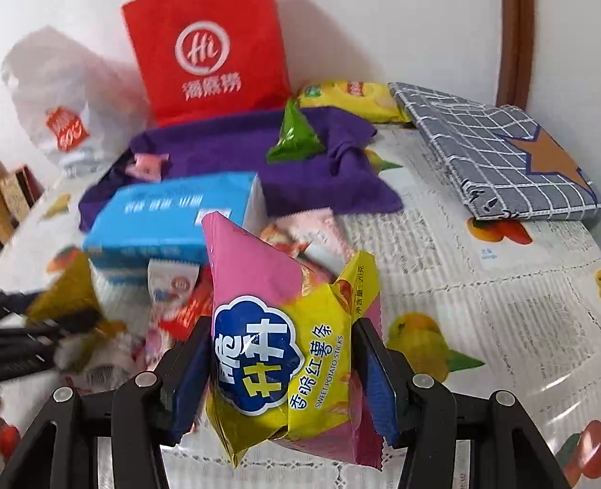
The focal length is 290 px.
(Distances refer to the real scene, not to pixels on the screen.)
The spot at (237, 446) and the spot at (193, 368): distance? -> 3.9 cm
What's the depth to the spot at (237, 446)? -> 8.8 cm
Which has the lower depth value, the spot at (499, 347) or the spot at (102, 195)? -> The spot at (499, 347)
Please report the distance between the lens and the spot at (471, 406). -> 6.5 cm
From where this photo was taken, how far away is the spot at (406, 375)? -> 7.6 cm
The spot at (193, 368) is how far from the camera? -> 7.9 cm
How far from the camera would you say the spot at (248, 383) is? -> 8.6 cm
